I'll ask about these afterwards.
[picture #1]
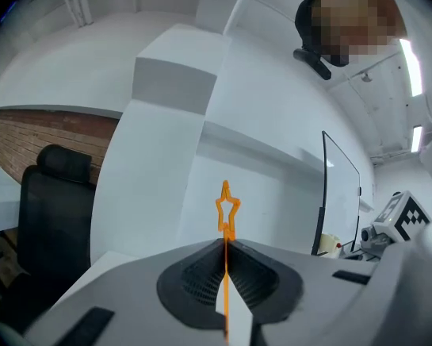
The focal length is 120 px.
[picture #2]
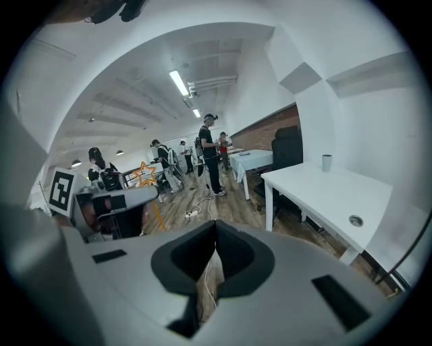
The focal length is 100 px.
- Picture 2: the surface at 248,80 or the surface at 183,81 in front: The surface at 248,80
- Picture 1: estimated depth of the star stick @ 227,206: 73.0 centimeters
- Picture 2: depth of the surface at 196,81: 203.1 centimeters
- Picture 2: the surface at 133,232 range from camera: 14.2 centimeters
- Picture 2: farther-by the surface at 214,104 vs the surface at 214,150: 236.6 centimeters
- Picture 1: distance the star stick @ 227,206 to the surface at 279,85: 112.0 centimeters
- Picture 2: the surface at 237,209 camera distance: 161.6 centimeters
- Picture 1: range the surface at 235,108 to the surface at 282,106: 46.4 centimeters
